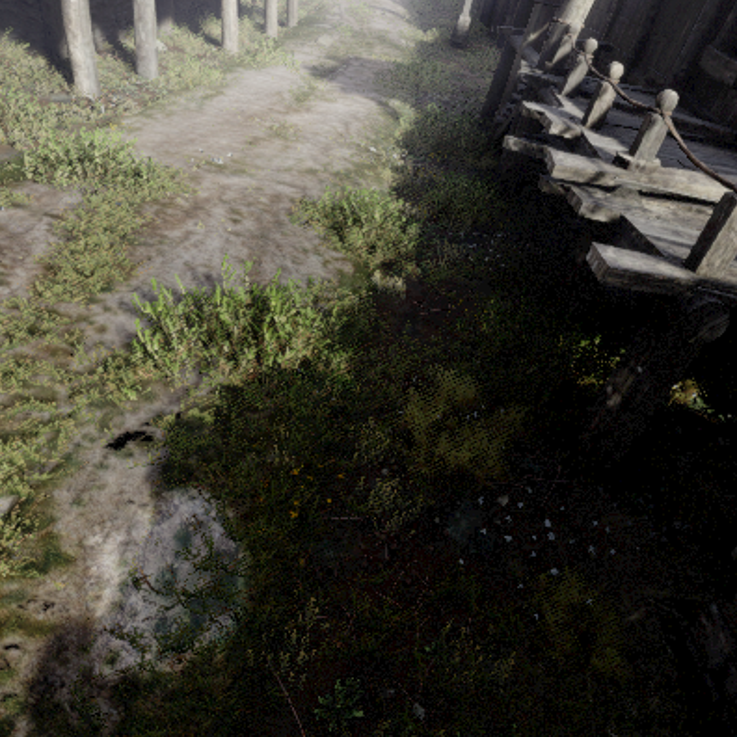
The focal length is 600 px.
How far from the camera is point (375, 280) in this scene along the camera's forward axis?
6.97 m

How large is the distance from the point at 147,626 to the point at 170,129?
847 cm

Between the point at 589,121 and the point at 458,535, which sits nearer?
the point at 458,535

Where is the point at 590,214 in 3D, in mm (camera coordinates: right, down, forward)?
(2017, -1402, 5216)

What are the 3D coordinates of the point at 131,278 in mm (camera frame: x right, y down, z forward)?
(-2324, -910, 5894)

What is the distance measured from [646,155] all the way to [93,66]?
9.75m

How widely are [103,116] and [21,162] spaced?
265cm

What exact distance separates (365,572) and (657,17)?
11.7 metres

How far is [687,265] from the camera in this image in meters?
4.11

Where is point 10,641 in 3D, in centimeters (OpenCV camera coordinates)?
(-176, 133, 313)

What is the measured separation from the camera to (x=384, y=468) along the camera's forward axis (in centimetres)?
471

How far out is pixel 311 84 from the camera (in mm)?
14261

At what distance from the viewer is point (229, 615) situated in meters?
3.47

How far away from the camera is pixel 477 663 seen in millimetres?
3516

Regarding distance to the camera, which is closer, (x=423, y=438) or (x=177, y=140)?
(x=423, y=438)

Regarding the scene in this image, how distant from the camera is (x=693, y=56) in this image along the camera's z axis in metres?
8.99

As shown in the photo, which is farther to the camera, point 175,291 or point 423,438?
point 175,291

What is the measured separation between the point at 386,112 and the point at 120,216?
838cm

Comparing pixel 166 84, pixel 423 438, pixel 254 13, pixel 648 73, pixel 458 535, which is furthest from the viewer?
pixel 254 13

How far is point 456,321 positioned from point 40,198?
499cm

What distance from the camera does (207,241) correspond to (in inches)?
267

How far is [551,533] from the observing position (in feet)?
14.0

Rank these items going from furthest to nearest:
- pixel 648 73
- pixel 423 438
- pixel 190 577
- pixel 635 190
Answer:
pixel 648 73 → pixel 635 190 → pixel 423 438 → pixel 190 577
